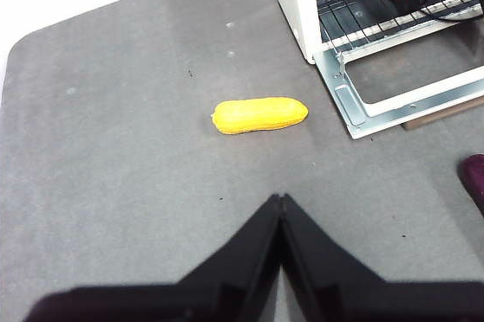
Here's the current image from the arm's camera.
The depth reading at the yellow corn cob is 55 centimeters.
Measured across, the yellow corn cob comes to 4 centimeters.
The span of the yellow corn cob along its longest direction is 14 centimeters.
